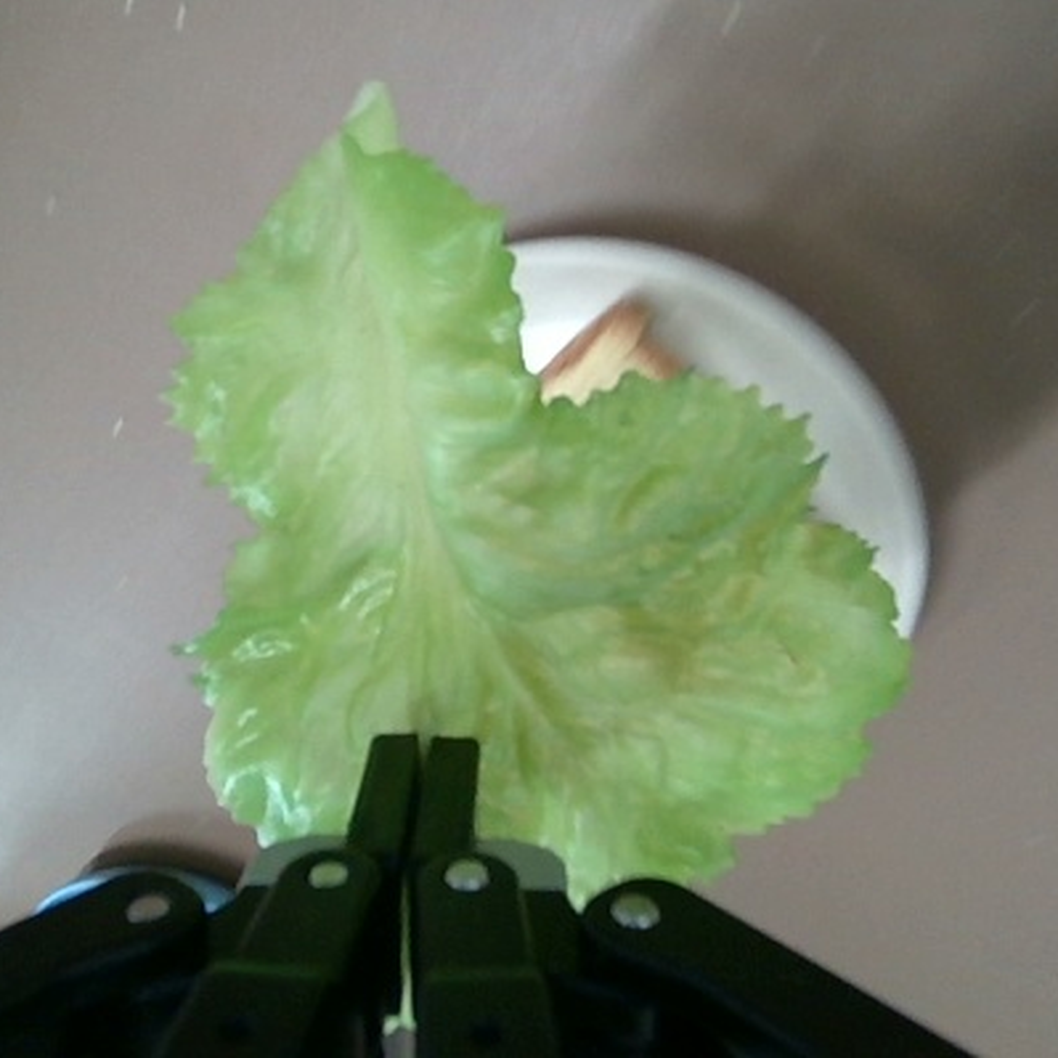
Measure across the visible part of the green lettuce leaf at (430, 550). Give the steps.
Physical size ~ 12.0 cm
Edge pixels: (190, 358), (770, 821)
Apparent size = sqrt((770 - 190)**2 + (821 - 358)**2) = 742 px
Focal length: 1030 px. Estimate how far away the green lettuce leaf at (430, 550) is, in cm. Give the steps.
Distance from the camera = focal length * physical size / apparent size = 1030 * 12.0 / 742 = 16.7 cm
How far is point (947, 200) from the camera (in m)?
0.275
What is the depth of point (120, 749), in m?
0.487
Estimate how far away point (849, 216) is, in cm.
28.5
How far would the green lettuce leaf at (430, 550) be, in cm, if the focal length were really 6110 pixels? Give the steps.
Distance from the camera = focal length * physical size / apparent size = 6110 * 12.0 / 742 = 98.8 cm
